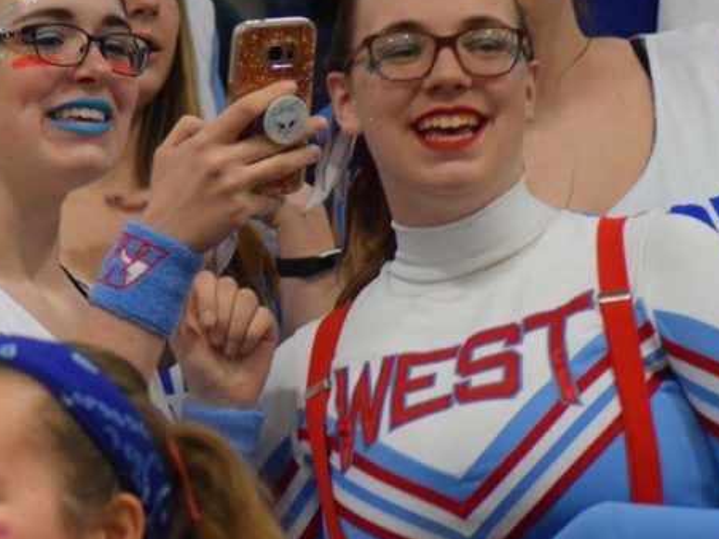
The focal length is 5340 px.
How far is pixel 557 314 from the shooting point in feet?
21.9

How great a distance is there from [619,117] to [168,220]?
1.15 m

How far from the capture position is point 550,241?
687 cm

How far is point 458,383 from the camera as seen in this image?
665 centimetres

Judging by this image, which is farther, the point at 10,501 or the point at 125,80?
the point at 125,80

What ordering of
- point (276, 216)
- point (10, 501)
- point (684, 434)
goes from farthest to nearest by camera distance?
1. point (276, 216)
2. point (684, 434)
3. point (10, 501)

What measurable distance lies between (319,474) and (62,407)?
125cm

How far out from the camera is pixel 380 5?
713cm

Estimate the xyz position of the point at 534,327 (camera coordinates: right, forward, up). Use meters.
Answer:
(0.22, 6.68, -0.07)

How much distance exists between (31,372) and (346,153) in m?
1.83

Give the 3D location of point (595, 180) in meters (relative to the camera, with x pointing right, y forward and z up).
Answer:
(0.34, 7.68, 0.13)

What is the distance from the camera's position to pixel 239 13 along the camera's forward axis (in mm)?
11659

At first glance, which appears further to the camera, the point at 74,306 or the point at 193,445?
the point at 74,306

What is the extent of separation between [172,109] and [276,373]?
4.16ft

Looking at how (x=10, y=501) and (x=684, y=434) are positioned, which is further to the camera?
(x=684, y=434)

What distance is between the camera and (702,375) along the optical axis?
6.50 meters

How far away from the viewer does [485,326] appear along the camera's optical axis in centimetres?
676

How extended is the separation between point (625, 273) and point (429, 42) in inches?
20.9

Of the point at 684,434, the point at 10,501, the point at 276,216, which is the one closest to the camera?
the point at 10,501

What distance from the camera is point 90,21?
7277mm

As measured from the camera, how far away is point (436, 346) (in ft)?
22.3

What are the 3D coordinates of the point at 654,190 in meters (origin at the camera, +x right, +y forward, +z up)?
(0.42, 7.65, 0.11)

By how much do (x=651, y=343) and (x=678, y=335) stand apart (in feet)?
0.17
